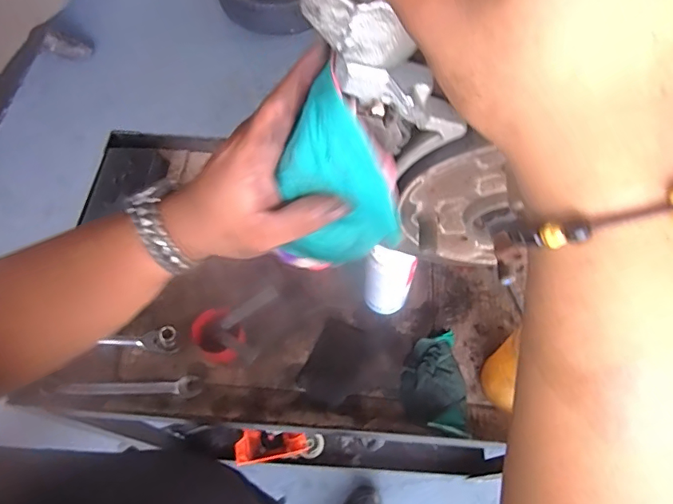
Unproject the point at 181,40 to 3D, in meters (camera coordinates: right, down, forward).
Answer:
(-0.714, -0.977, 2.209)

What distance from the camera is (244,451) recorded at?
127.1cm

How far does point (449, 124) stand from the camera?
23.8cm

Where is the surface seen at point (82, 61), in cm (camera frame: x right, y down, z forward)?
(-112.9, -84.6, 213.5)

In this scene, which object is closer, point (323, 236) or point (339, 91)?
point (339, 91)

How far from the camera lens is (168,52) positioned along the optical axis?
2.212 m

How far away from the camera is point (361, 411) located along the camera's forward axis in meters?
0.639

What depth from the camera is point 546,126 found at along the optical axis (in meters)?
0.129

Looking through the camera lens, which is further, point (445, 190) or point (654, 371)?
point (445, 190)

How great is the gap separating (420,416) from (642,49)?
1.891ft

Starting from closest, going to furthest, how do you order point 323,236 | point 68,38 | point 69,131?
point 323,236 < point 69,131 < point 68,38

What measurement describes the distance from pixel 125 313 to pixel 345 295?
0.399 metres

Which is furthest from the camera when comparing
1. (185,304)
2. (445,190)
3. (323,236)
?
(185,304)

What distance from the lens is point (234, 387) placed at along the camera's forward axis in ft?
2.134

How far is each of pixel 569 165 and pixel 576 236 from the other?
0.020 meters

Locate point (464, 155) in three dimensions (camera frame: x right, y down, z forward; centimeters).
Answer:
(6.7, -5.1, 24.9)

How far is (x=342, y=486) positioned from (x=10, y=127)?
1.765 m

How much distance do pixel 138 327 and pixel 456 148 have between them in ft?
2.024

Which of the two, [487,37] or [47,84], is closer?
[487,37]

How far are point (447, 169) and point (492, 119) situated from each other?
0.393ft

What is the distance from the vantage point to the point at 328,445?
4.273 feet

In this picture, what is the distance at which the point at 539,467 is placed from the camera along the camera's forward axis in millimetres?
160

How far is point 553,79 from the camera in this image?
0.121 metres
